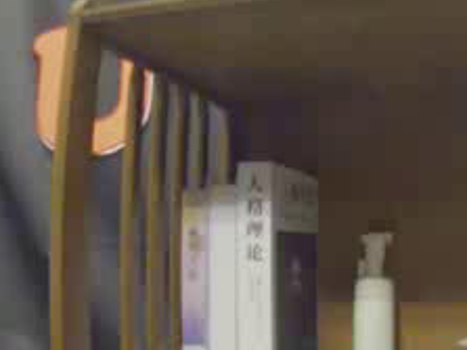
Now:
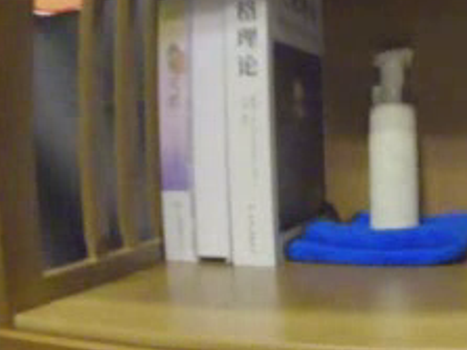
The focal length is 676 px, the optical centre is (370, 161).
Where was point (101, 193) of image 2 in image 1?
[135, 345]
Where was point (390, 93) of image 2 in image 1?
[373, 267]
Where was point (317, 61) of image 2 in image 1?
[313, 239]
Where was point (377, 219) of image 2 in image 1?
out of view
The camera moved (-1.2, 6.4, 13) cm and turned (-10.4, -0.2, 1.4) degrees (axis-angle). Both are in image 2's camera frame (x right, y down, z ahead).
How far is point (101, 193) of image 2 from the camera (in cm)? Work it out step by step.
Match in image 1: (135, 345)
Lens distortion: too large to triangulate
Depth by eye ~ 44.8 cm
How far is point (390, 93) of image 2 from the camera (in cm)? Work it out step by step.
Match in image 1: (373, 267)
Lens distortion: too large to triangulate
Depth by eye ~ 60.3 cm
